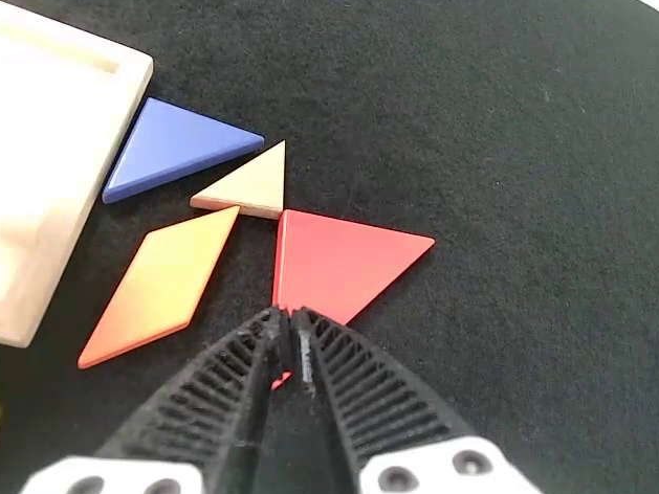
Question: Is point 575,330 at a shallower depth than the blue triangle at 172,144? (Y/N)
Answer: N

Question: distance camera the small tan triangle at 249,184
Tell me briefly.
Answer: That's 18.2 cm.

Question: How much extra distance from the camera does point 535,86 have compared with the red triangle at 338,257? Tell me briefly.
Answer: 9.1 cm more distance.

